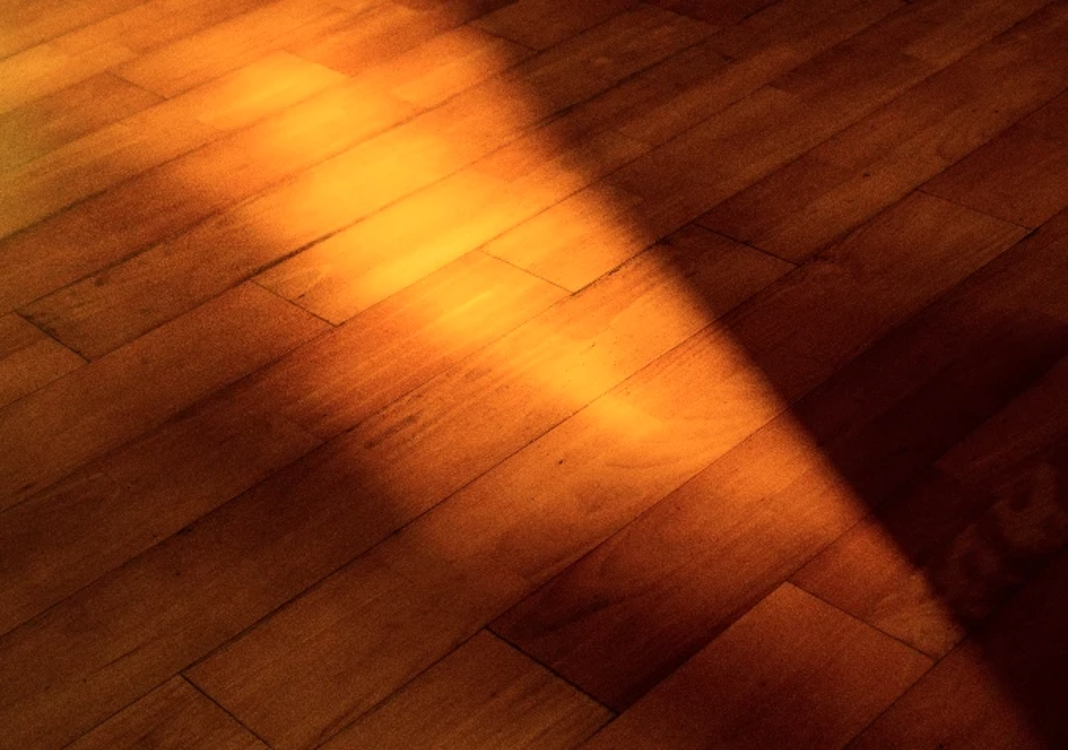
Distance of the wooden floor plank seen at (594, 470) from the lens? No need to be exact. 172 centimetres
